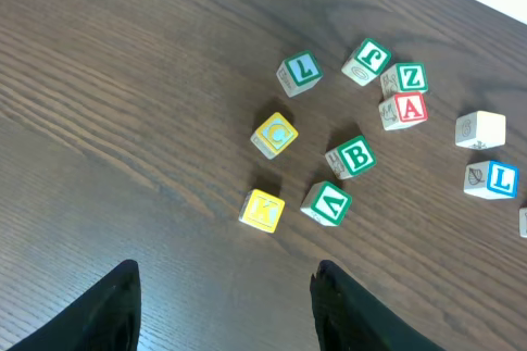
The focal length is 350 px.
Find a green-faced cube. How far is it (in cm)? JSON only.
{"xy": [300, 73], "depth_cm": 33.4}
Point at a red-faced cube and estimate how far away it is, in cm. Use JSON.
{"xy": [403, 110], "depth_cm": 33.8}
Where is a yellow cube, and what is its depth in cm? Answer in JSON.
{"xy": [263, 205], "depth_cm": 30.9}
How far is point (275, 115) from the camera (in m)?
0.32
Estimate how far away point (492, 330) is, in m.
0.34
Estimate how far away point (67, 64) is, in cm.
34.6
